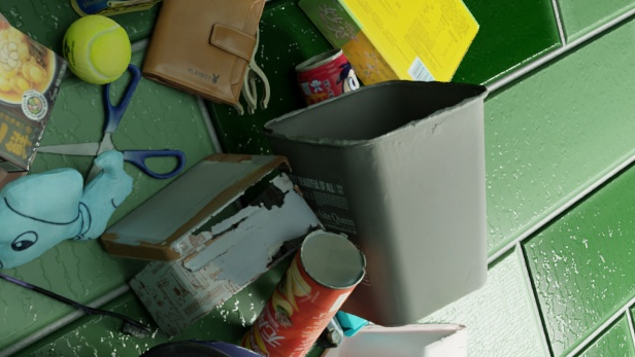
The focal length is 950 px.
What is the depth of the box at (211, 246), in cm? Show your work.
Edges: (130, 287), (289, 175)
True size ≈ 19.9 cm
Size in the image = √((289 − 130)² + (287 − 175)²) = 194 px
Depth = focal length × true size ÷ size in the image = 950 × 19.9 ÷ 194 = 97.4 cm
